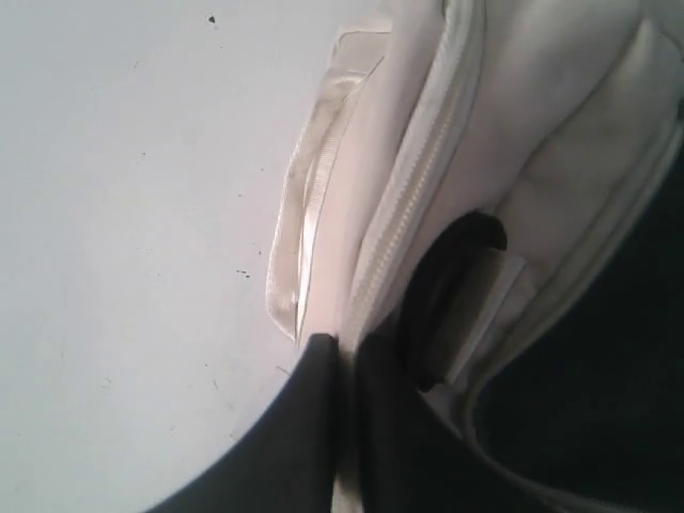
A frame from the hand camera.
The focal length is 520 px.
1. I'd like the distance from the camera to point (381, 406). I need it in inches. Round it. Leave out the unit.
3
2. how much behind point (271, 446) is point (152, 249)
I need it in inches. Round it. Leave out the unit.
10
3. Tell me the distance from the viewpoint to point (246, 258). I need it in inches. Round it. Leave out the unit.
13
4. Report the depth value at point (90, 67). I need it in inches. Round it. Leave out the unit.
13
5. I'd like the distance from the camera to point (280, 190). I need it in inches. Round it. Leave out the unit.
13
